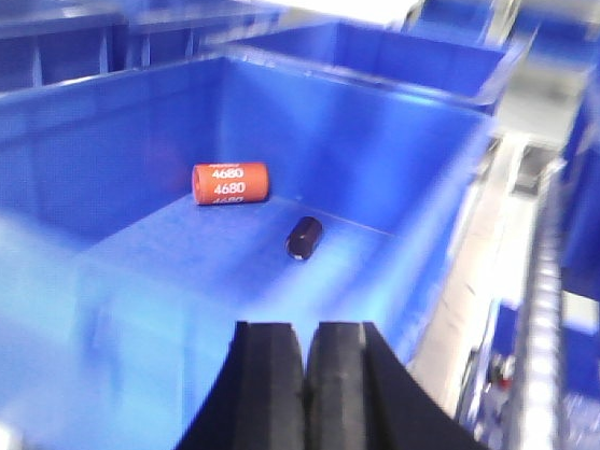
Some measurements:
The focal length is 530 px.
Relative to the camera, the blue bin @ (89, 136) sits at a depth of 454mm.
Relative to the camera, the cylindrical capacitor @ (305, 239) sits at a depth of 533mm.
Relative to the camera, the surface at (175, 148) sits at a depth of 559mm.
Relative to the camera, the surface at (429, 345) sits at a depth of 414mm.
